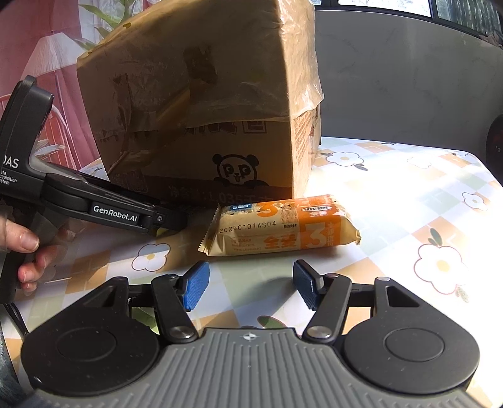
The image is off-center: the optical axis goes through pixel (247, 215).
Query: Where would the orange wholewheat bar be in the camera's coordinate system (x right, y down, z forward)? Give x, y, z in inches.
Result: (1.0, 0.7, 6.9)
